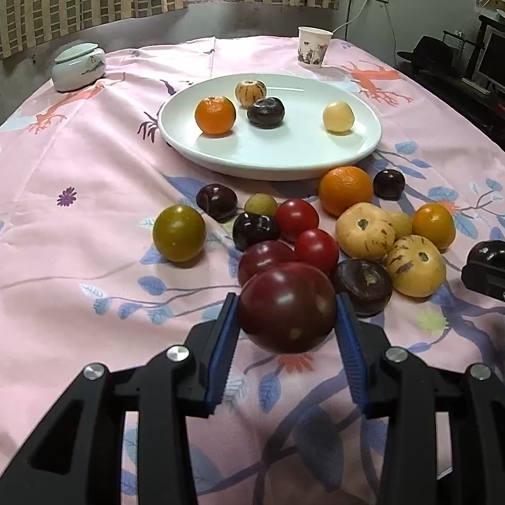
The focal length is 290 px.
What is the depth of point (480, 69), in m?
1.15
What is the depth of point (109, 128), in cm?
32.3
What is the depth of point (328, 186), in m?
0.23
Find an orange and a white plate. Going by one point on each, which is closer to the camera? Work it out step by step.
Orange: pixel (345, 187), depth ≈ 22.2 cm
White plate: pixel (292, 151), depth ≈ 29.9 cm
Compare the depths: 22.2 < 29.9
Closer: orange
